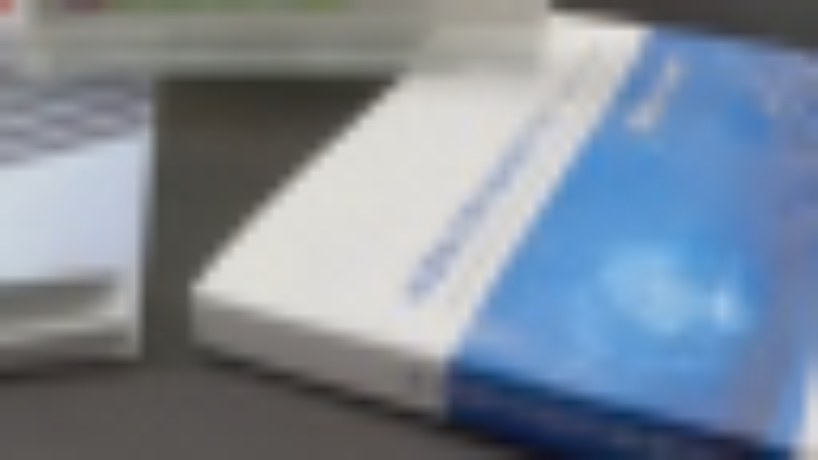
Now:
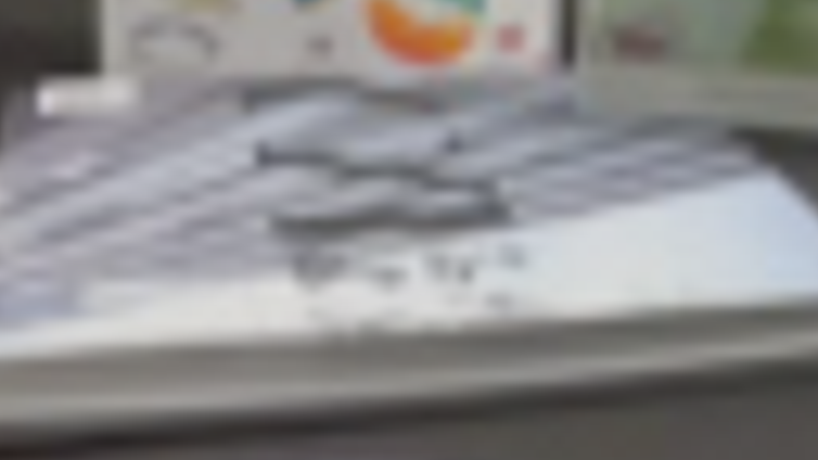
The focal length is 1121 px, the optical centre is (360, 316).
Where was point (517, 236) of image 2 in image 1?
out of view
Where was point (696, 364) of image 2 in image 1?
out of view
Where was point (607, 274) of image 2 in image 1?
out of view
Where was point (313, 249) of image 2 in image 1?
out of view
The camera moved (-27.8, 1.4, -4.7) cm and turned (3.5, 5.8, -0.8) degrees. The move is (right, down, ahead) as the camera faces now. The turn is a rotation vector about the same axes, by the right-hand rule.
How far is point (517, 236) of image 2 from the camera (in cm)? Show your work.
Same point in image 1: out of view, so can't triangulate
Estimated depth ≈ 37.3 cm
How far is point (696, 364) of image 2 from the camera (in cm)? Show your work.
Same point in image 1: out of view, so can't triangulate
Estimated depth ≈ 32.4 cm
